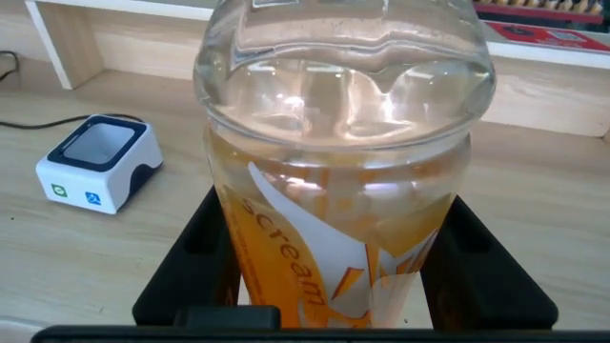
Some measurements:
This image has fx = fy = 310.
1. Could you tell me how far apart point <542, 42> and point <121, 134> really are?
Measured point to point, point <542, 42> and point <121, 134> are 23.7 in apart.
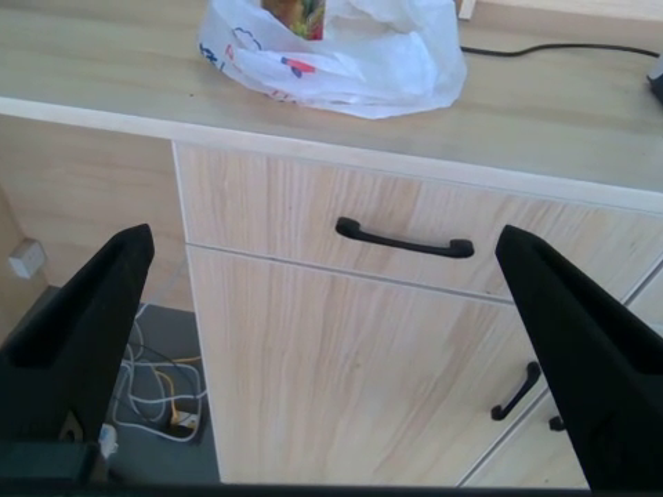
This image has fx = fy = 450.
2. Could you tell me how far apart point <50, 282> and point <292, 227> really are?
Measured point to point, point <50, 282> and point <292, 227> are 47.9 in apart.
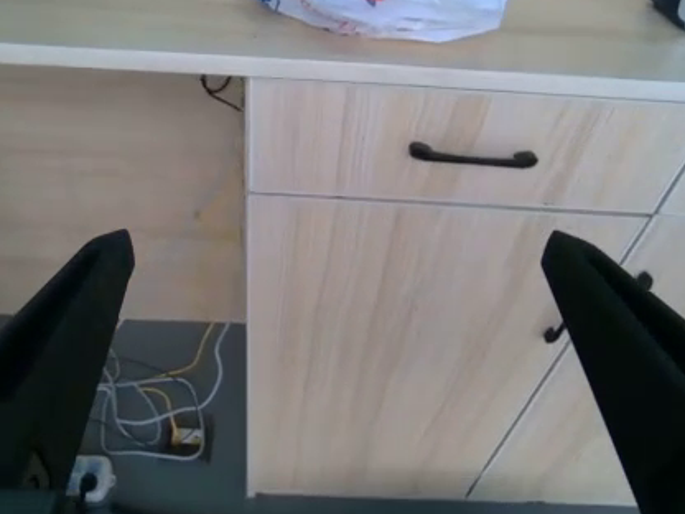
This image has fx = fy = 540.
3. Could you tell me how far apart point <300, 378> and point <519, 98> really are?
Measured point to point, point <300, 378> and point <519, 98> are 19.2 in apart.
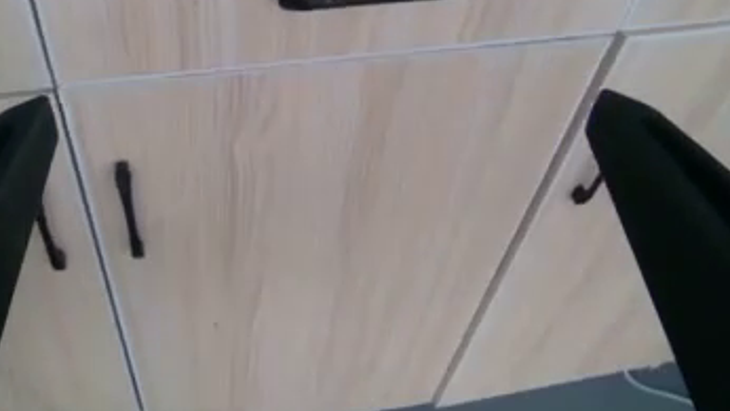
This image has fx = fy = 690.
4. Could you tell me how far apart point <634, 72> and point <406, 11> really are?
Measured point to point, point <634, 72> and point <406, 11> are 10.4 in apart.
